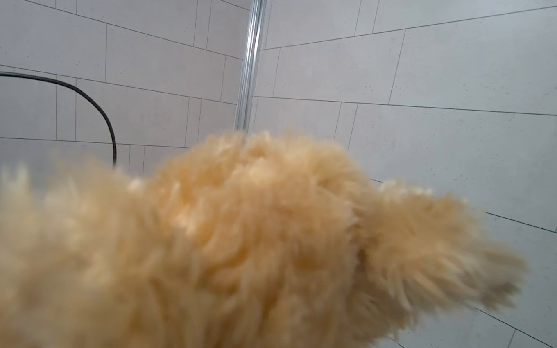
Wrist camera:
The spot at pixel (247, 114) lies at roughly 32.6 in from the camera.
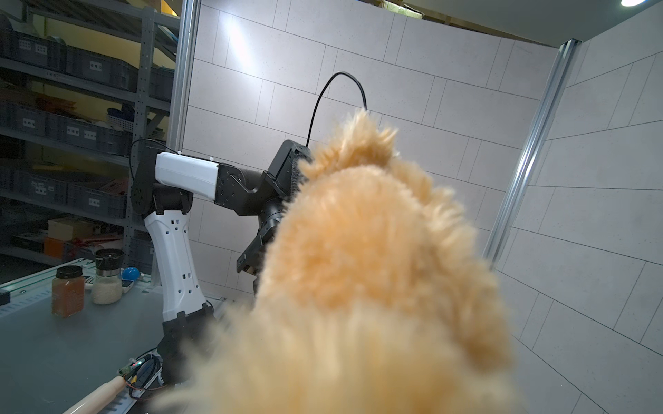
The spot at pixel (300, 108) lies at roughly 27.8 in from the camera.
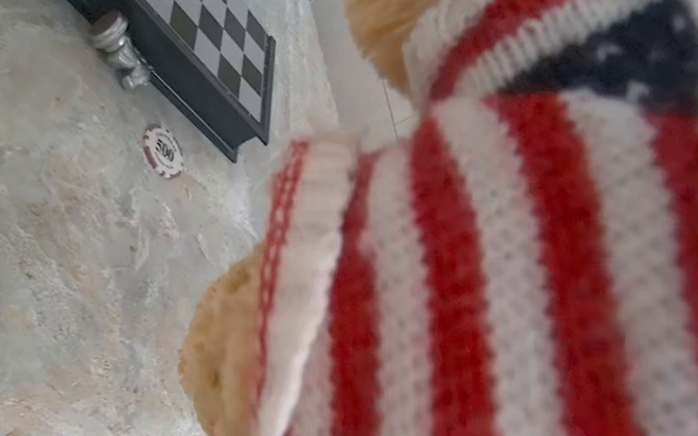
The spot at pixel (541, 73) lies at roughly 4.2 in from the camera.
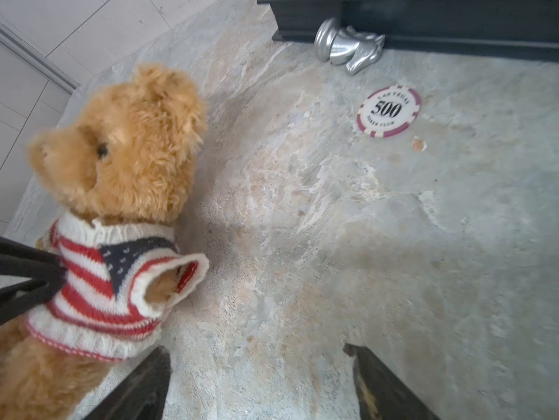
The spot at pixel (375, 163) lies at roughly 6.9 in from the camera.
